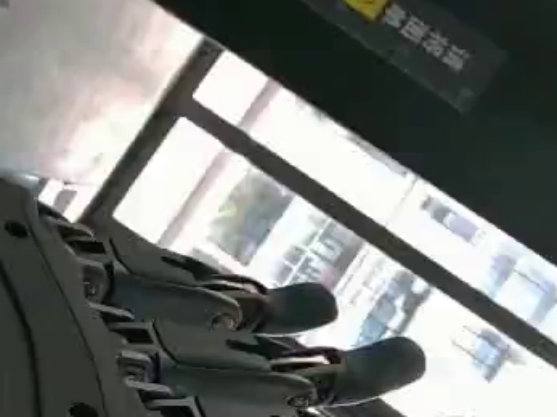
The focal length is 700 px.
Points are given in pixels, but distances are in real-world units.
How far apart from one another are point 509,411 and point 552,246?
272.1cm

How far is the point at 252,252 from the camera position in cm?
319.2

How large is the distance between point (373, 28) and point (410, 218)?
2678mm

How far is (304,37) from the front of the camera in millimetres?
452

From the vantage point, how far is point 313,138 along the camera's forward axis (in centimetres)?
315.5

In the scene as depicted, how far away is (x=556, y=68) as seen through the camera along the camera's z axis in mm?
423

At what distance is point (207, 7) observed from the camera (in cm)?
46.6

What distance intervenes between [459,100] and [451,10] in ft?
0.190

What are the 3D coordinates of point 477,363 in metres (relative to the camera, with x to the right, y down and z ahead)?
(0.868, 0.677, 2.942)

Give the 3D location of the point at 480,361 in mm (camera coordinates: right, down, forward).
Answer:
(882, 670, 2939)

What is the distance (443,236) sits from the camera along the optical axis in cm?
302.3

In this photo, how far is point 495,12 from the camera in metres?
0.429

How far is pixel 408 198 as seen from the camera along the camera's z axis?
3.066m

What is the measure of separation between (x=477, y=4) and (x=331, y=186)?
2.715m

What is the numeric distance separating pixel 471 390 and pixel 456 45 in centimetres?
275.6

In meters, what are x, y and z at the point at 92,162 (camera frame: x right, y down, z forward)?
(-0.215, -0.054, 0.865)

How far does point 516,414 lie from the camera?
9.440ft

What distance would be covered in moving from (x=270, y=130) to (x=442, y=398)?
141.5cm
